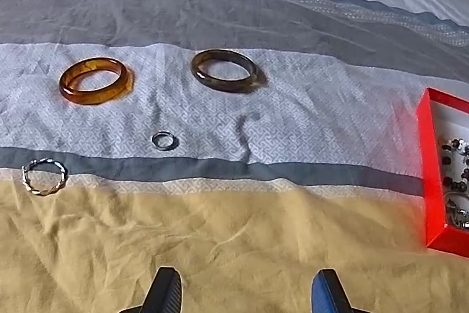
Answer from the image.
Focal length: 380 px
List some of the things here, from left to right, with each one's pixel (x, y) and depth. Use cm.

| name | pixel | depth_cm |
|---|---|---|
| amber bangle | [68, 80] | 36.7 |
| silver ring | [162, 140] | 33.8 |
| dark brown bangle | [254, 77] | 41.0 |

